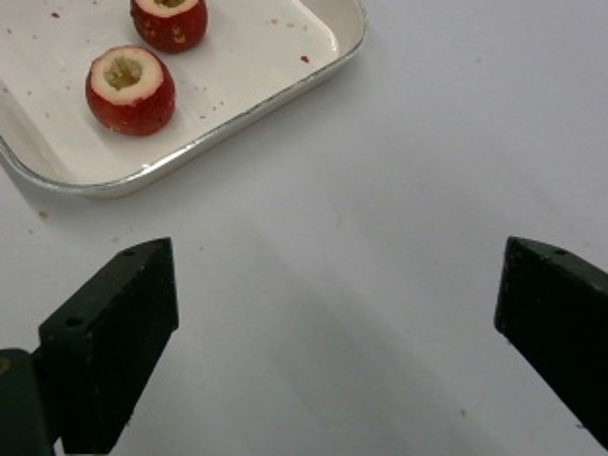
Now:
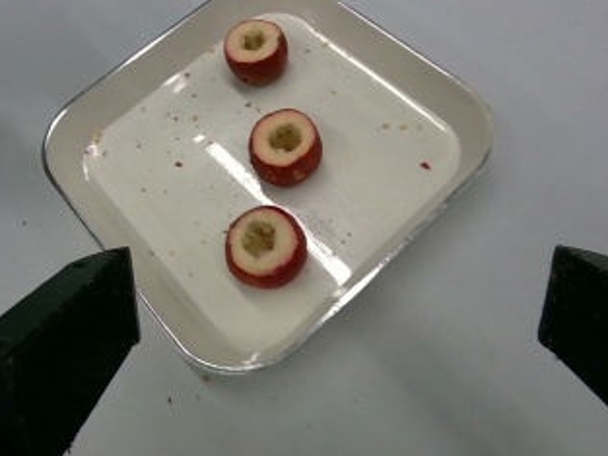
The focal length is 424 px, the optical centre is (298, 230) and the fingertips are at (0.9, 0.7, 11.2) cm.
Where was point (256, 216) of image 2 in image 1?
[125, 53]
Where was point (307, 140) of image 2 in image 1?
[191, 0]
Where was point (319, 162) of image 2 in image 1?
[203, 31]
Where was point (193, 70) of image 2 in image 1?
out of view
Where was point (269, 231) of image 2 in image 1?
[136, 72]
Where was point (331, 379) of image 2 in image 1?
[179, 226]
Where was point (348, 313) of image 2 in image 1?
[209, 171]
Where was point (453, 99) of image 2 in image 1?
[336, 2]
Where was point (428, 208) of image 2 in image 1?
[298, 85]
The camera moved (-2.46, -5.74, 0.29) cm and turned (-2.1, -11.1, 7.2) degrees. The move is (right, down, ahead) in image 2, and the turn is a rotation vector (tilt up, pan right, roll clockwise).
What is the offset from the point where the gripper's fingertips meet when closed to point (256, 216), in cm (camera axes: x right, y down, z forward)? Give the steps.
Same point in image 1: (125, 53)
Lens distortion: small
With the camera's turn undone = (125, 53) rotated by (2.1, 11.1, -7.2) degrees = (193, 63)
Disparity in y = 63 - 216 = -153 px
Pixels from centre = 63 - 230 = -167 px
Depth = (focal length * move down - pixels from centre * move ahead) / disparity = (424 * (-5.74) - (-167) * 0.29) / (-153) = (-2433.76 - (-48.43)) / (-153) = -2385.33 / (-153) = 15.6 cm
Right of the camera = (x - centre x) * depth / focal length = (256 - 298) * 15.6 / 424 = -1.5 cm
Down from the camera = (y - centre y) * depth / focal length = (216 - 230) * 15.6 / 424 = -0.5 cm
Offset = (right, down, depth) - fingertips = (-1.5, -0.5, 15.6) - (0.9, 0.7, 11.2) = (-2.4, -1.2, 4.4) cm
Between the fingers? no
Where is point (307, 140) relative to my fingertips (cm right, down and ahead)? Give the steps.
Same point in image 1: (191, 0)
Lens distortion: small
With the camera's turn undone = (191, 0) rotated by (2.1, 11.1, -7.2) degrees = (246, -2)
Disparity in y = -2 - 140 = -142 px
Pixels from centre = -2 - 230 = -232 px
Depth = (focal length * move down - pixels from centre * move ahead) / disparity = (424 * (-5.74) - (-232) * 0.29) / (-142) = (-2433.76 - (-67.28)) / (-142) = -2366.48 / (-142) = 16.7 cm
Right of the camera = (x - centre x) * depth / focal length = (307 - 298) * 16.7 / 424 = 0.4 cm
Down from the camera = (y - centre y) * depth / focal length = (140 - 230) * 16.7 / 424 = -3.5 cm
Offset = (right, down, depth) - fingertips = (0.4, -3.5, 16.7) - (0.9, 0.7, 11.2) = (-0.5, -4.2, 5.5) cm
Between the fingers? no
